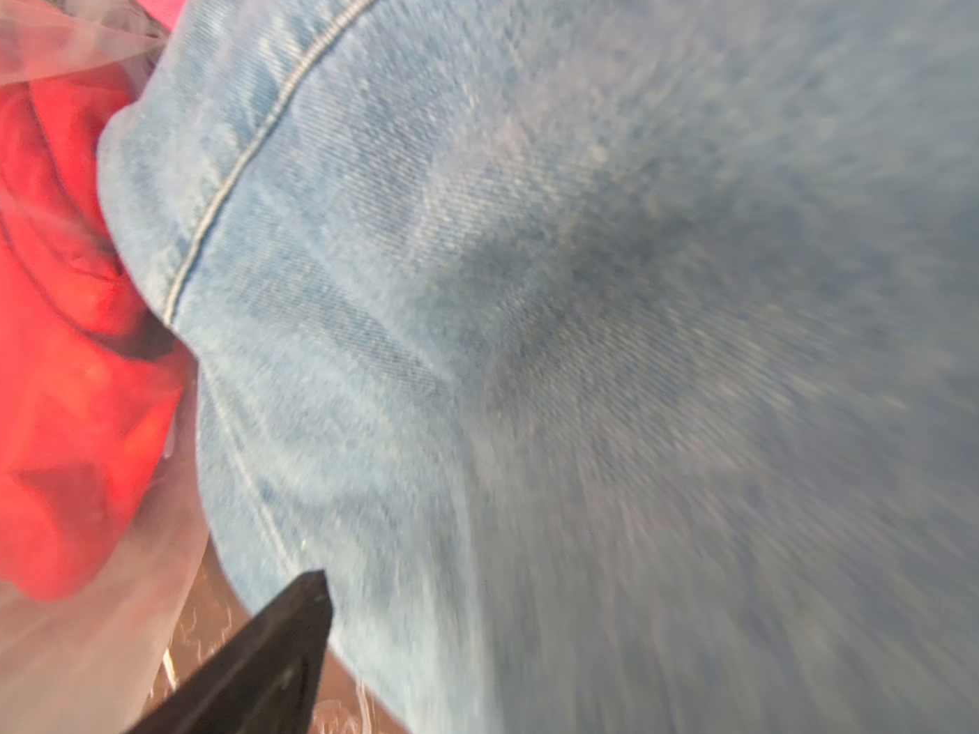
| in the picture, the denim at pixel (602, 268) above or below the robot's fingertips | Above. |
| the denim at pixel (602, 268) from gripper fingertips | 6.3 cm. |
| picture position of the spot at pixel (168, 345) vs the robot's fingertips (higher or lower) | Higher. |
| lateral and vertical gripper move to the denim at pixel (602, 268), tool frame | 1.3 cm right; 5.5 cm up. |
